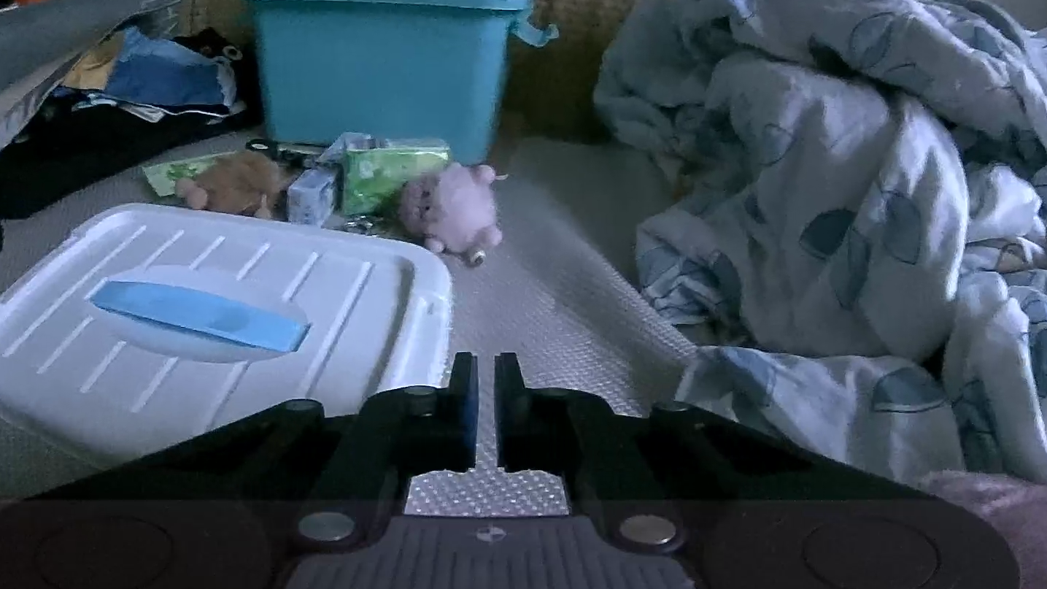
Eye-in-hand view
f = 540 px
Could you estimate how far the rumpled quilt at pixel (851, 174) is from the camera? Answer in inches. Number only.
9.5
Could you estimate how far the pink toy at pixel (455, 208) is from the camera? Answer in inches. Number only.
13.2
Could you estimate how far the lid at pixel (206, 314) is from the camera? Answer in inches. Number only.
9.7
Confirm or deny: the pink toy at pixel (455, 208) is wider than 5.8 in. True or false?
false
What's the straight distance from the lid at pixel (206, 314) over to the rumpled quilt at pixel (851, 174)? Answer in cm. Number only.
34.4
